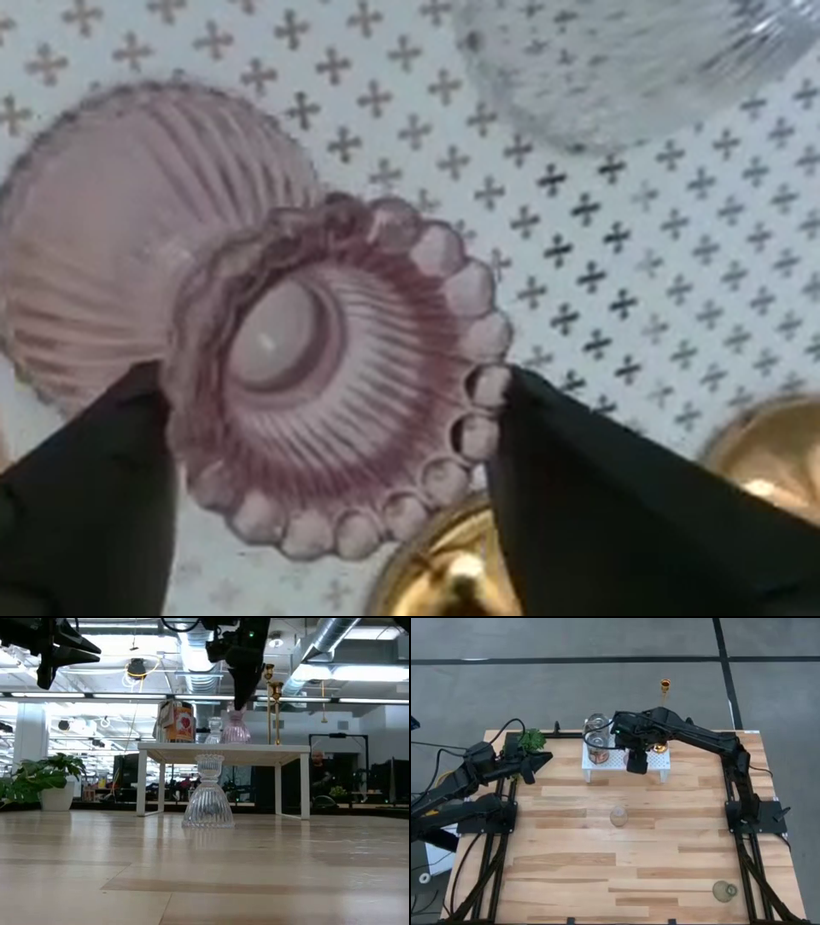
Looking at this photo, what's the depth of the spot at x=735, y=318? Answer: approx. 24.5 cm
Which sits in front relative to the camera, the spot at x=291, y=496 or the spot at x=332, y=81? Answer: the spot at x=291, y=496
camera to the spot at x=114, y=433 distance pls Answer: approx. 8.2 cm
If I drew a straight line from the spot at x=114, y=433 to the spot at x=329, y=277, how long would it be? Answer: approx. 2.7 cm
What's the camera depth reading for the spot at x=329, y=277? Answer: approx. 9.6 cm
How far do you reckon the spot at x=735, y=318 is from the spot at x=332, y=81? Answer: approx. 12.0 cm
